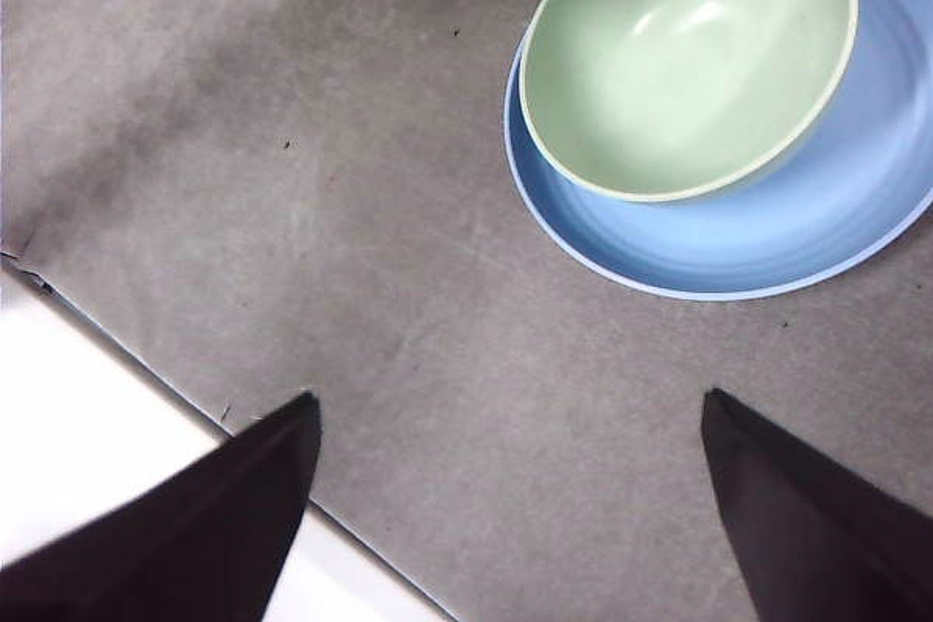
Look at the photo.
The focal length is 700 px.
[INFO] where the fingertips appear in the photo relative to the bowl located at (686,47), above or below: below
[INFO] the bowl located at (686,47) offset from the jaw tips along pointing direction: 25 centimetres
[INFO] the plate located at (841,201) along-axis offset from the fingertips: 18 centimetres
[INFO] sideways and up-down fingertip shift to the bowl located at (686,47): 9 centimetres to the right, 4 centimetres up
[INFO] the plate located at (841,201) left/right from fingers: 14 centimetres to the right
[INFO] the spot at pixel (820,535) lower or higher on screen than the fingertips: lower
